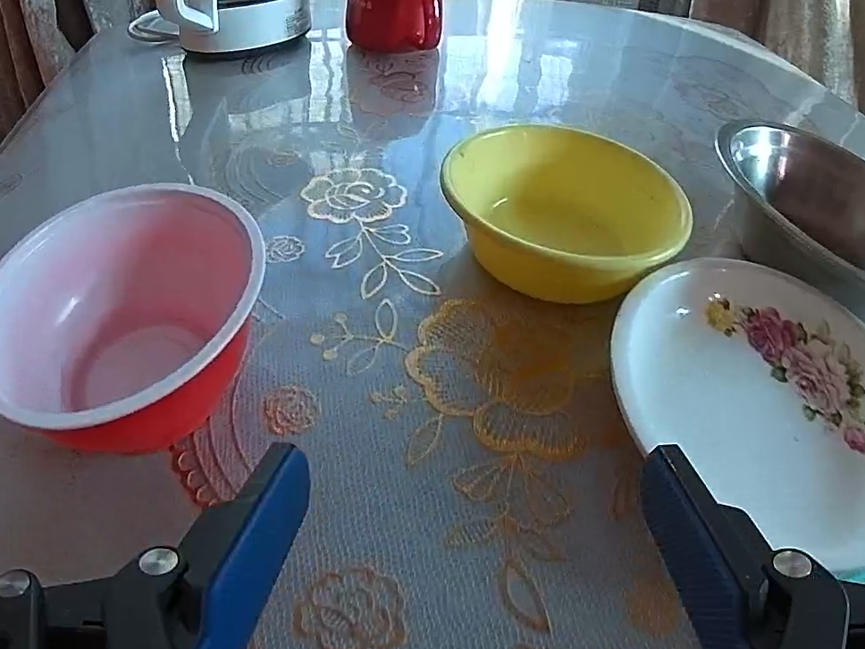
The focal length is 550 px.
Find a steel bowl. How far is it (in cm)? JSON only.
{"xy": [835, 214], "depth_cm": 29.9}
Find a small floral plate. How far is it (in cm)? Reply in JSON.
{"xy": [764, 393], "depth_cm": 21.5}
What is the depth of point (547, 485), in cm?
18.0
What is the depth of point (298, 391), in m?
0.197
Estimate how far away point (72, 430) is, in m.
0.116
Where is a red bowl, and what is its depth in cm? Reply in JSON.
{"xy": [112, 304], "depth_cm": 19.6}
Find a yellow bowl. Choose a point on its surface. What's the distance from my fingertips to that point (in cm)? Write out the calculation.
Where the fingertips would meet: at (470, 443), depth ≈ 13.1 cm
Yellow bowl: at (567, 214), depth ≈ 29.0 cm
Ahead = object depth - fingertip depth = 29.0 - 13.1 = 15.9 cm
Right of the fingertips ≈ 5.2 cm
Down from the fingertips ≈ -8.1 cm
Straight-line distance = √(ahead² + right² + down²) = √(15.9² + 5.2² + (-8.1)²) = 18.6 cm
